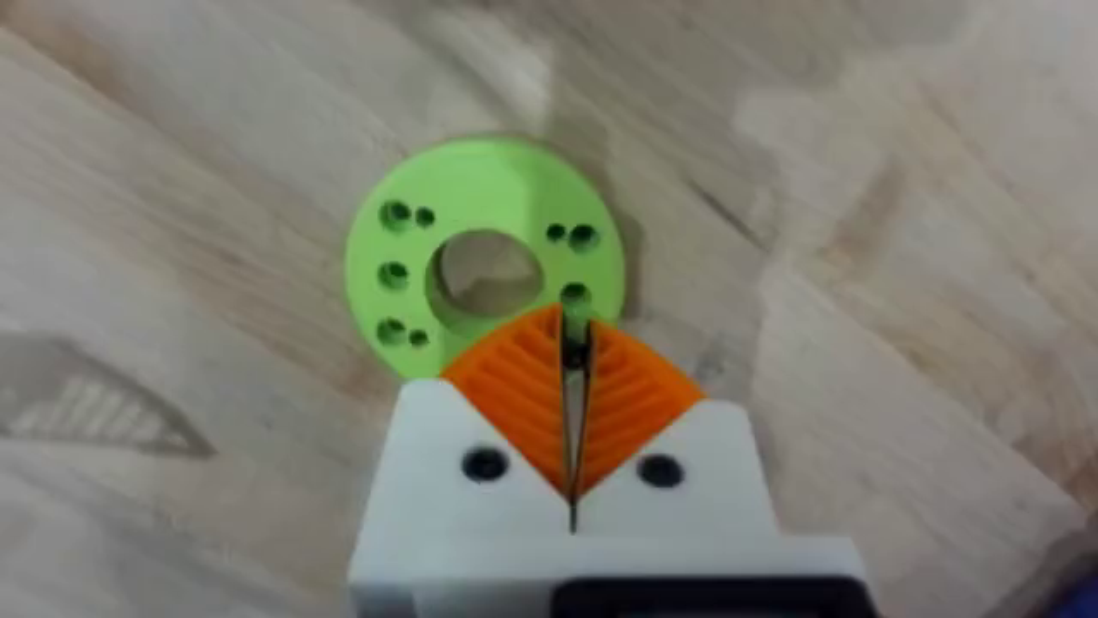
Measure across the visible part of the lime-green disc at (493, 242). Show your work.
Actual span ≈ 9.0 cm
Opposite edges: (347, 288), (605, 208)
Span in the image = √((605 - 347)² + (288 - 208)²) = 270 px
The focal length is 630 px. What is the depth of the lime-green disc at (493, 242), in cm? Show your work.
Depth = focal length · actual span / span in the image = 630 · 9.0 / 270 = 21.0 cm
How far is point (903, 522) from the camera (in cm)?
25.6
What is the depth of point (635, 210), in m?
0.21
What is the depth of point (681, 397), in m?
0.16
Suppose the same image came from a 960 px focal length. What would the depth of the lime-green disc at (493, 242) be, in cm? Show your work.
Depth = focal length · actual span / span in the image = 960 · 9.0 / 270 = 32.0 cm
